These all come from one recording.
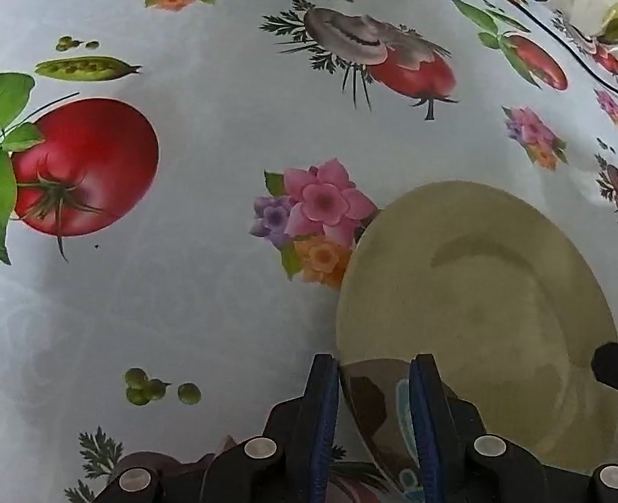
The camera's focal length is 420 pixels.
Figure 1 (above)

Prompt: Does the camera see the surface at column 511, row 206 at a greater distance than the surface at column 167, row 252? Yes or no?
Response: yes

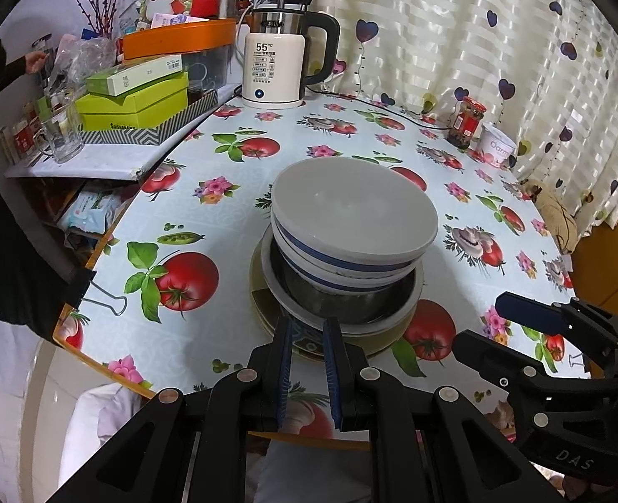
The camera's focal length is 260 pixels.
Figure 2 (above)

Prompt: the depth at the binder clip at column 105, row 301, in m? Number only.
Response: 0.199

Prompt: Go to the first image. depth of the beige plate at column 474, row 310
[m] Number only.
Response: 0.159

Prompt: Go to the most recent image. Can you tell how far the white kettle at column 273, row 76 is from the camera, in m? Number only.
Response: 0.440

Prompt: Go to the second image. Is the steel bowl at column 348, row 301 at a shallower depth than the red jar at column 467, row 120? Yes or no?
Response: yes

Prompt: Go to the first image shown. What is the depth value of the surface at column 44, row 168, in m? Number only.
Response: 0.142

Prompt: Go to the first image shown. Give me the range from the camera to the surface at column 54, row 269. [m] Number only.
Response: 0.130

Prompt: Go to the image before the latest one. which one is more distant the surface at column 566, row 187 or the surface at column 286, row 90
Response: surface at column 566, row 187

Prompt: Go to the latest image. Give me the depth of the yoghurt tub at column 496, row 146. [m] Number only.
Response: 0.486

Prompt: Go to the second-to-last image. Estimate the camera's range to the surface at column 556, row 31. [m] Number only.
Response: 0.347

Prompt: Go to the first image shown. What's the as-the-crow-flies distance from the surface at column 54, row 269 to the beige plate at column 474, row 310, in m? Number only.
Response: 0.163

